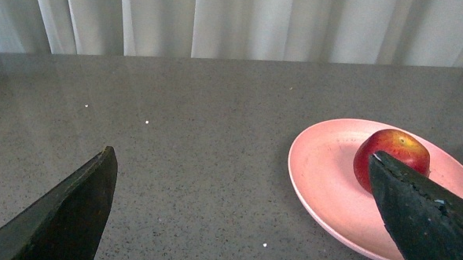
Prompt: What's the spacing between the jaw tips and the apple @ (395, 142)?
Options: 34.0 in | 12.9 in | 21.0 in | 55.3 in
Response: 12.9 in

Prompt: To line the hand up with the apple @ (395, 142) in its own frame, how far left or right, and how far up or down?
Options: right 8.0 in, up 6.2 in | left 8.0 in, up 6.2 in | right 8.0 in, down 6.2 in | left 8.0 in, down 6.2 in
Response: right 8.0 in, down 6.2 in

